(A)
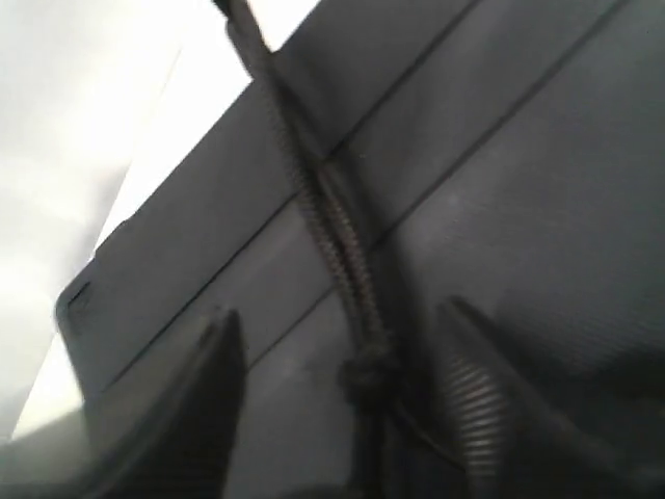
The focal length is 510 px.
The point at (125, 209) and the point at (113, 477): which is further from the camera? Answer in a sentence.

In terms of distance to the camera, between the point at (125, 209) and the point at (113, 477) the larger belongs to the point at (125, 209).

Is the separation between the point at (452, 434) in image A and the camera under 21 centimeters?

Yes

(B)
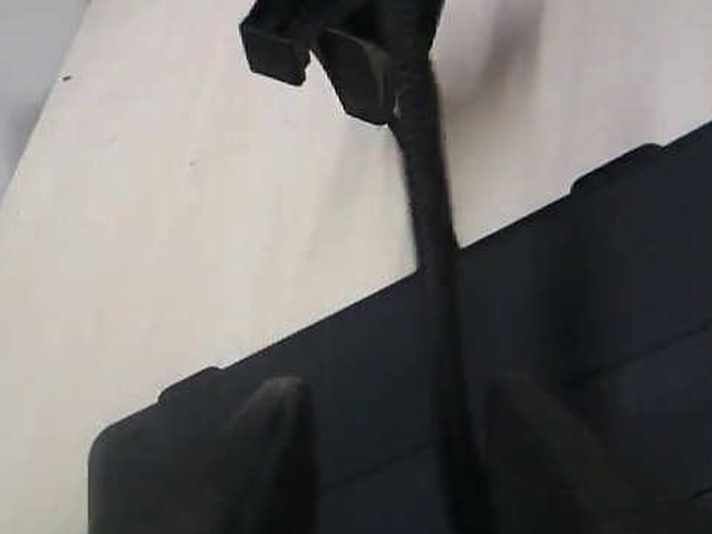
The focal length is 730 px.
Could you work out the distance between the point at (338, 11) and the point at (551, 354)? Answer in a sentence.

The distance of the point at (338, 11) from the point at (551, 354) is about 12.4 centimeters.

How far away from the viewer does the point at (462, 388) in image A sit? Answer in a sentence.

The estimated depth of the point at (462, 388) in image A from the camera is 10.5 centimeters.

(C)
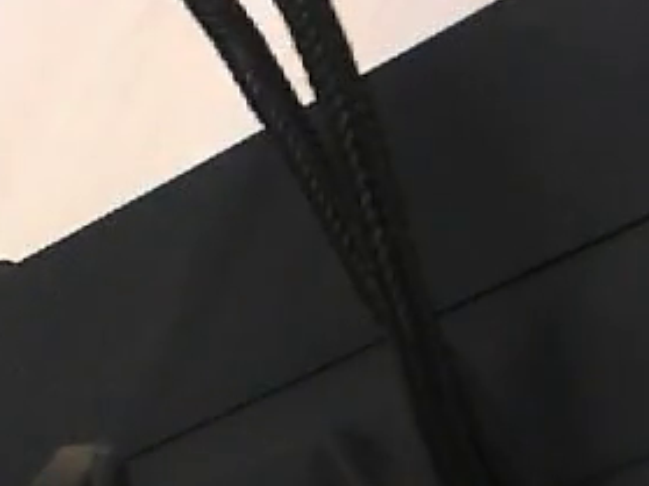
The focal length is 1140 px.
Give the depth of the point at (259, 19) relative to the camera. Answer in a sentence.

The distance from the camera to the point at (259, 19) is 34.5 centimeters.

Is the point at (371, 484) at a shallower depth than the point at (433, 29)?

Yes

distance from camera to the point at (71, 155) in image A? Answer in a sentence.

Looking through the camera, the point at (71, 155) in image A is about 39.8 centimeters away.

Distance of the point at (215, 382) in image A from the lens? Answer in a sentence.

The camera is separated from the point at (215, 382) in image A by 10.9 centimeters.

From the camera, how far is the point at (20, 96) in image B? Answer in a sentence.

Looking through the camera, the point at (20, 96) in image B is about 51.6 centimeters away.

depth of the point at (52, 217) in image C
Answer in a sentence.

From the lens, the point at (52, 217) in image C is about 35.0 centimeters away.

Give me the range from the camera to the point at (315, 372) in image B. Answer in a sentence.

The point at (315, 372) in image B sits 25.1 centimeters from the camera.

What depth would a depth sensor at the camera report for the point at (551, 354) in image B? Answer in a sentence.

The z-distance from the camera to the point at (551, 354) in image B is 21.2 centimeters.

